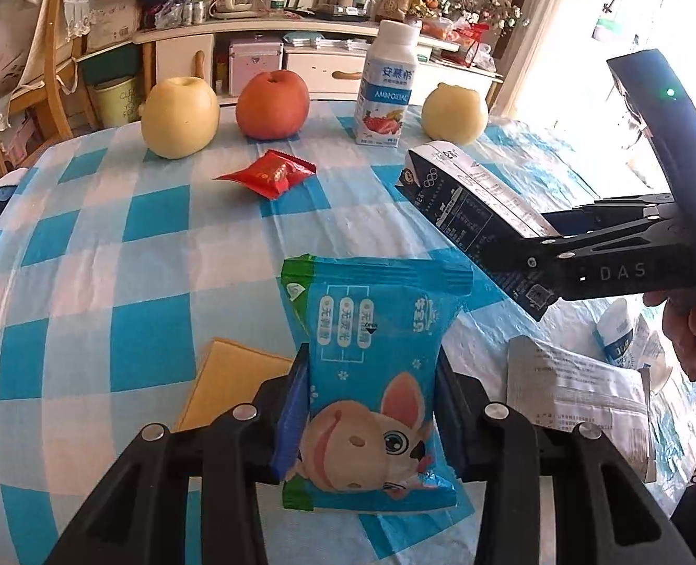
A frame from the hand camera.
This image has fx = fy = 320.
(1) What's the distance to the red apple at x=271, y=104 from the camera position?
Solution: 25.9 cm
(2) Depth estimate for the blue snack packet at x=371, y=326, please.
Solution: 10.7 cm
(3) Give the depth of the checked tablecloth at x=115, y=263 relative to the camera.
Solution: 18.0 cm
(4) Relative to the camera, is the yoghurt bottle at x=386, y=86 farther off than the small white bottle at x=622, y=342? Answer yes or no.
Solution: Yes
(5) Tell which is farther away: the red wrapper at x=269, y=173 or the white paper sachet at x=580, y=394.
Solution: The red wrapper
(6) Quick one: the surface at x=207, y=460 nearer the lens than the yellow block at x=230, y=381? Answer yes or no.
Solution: Yes
